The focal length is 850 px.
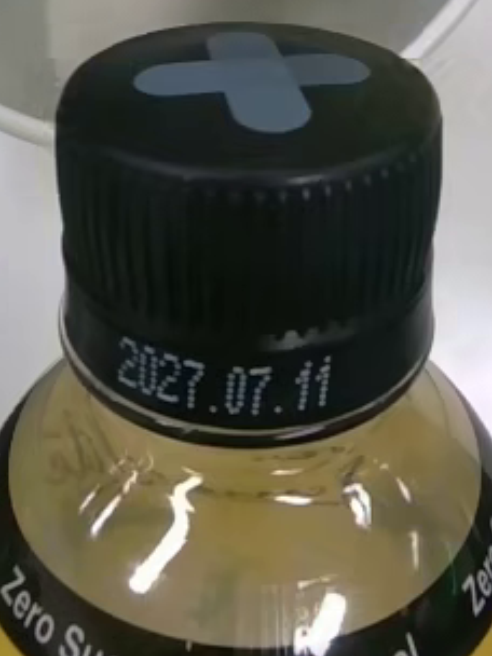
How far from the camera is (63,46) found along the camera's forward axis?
43.1cm

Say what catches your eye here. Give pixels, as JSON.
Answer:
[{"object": "black cap", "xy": [251, 186]}]

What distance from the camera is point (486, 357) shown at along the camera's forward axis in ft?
1.489

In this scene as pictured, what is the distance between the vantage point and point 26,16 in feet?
1.321

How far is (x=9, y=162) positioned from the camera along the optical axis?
17.36 inches

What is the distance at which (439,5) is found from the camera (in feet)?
0.752
